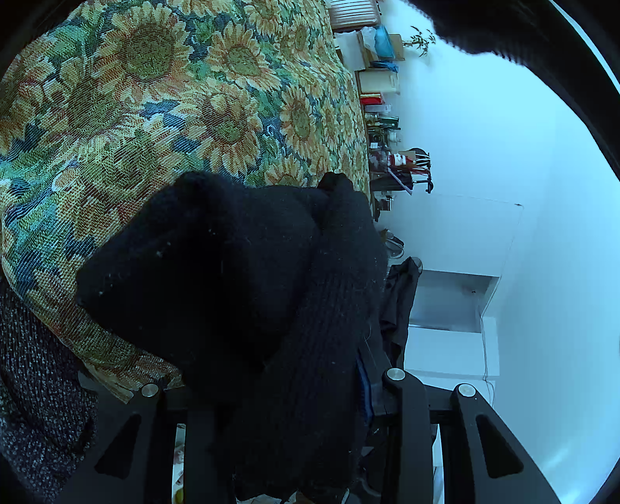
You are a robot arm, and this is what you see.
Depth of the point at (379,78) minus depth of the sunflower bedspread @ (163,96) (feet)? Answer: 4.9 feet
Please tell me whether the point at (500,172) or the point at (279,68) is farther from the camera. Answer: The point at (500,172)
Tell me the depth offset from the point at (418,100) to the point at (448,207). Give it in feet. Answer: 2.0 feet
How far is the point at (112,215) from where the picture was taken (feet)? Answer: 0.4 feet
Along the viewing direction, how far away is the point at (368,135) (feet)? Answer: 6.6 feet
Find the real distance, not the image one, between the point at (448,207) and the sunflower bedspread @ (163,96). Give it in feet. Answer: 9.6 feet
